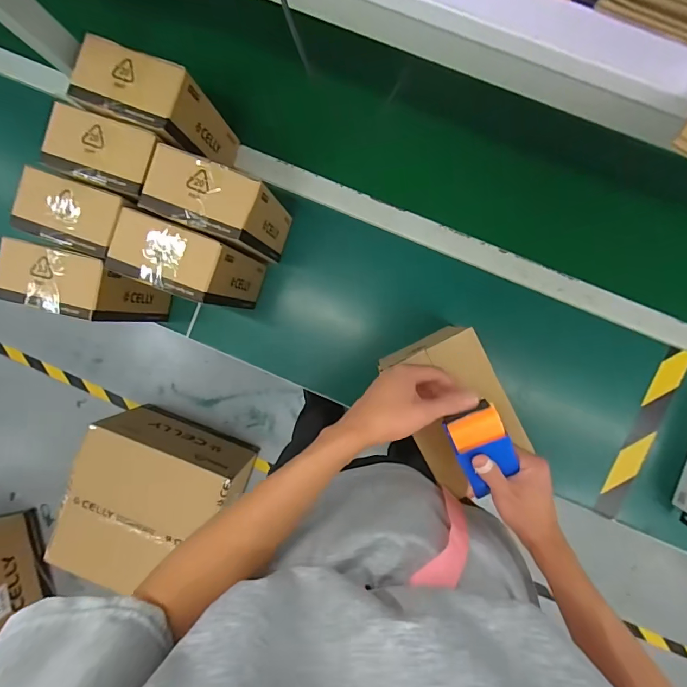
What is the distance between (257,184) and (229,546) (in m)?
0.403

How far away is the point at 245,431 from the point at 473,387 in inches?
44.71

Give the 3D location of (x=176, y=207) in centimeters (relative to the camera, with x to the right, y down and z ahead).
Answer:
(-21.0, -17.1, 53.2)

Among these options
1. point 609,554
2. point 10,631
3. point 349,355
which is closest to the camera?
point 10,631

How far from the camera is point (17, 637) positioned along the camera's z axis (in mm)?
286

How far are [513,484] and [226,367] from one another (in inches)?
48.16

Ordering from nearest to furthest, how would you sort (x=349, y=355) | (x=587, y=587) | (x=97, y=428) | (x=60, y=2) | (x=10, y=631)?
(x=10, y=631) < (x=587, y=587) < (x=60, y=2) < (x=349, y=355) < (x=97, y=428)

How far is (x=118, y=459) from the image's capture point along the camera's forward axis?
128.9cm

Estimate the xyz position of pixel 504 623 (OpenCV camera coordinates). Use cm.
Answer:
(11.1, 19.1, 29.0)

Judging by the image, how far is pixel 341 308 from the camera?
3.165 feet

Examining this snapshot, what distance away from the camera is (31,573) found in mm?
1626

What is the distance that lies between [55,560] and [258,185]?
1445 mm

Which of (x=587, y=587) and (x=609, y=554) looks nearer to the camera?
(x=587, y=587)

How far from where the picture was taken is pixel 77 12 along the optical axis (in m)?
0.683

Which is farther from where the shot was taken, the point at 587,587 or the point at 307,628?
the point at 587,587

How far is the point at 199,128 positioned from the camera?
0.595 meters

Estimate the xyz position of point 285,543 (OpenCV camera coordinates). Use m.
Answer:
(-0.057, 0.197, 0.417)

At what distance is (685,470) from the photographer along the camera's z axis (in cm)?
69.5

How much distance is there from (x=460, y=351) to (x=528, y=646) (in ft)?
1.130

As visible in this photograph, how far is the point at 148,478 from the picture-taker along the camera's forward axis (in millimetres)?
1304

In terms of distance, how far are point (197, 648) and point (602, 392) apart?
32.58 inches

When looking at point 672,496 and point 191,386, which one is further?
point 191,386

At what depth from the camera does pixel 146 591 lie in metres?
0.341
